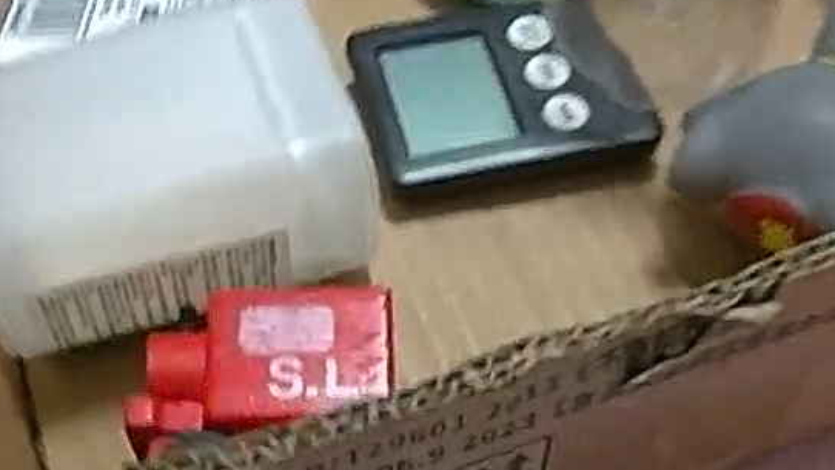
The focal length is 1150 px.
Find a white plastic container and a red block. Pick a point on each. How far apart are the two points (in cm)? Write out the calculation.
White plastic container: pixel (159, 168), depth ≈ 22.5 cm
Red block: pixel (281, 359), depth ≈ 21.9 cm
Difference across the image ≈ 4.5 cm
Depth difference = 22.5 - 21.9 = 0.6 cm
Straight-line distance = sqrt(difference across the image^2 + depth difference^2) = sqrt(4.5^2 + 0.6^2) = 4.5 cm
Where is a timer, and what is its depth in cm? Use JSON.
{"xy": [481, 97], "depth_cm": 27.4}
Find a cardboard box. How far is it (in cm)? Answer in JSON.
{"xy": [652, 398], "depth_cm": 19.5}
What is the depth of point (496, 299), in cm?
25.7
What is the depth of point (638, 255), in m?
0.262
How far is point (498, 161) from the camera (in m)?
0.265
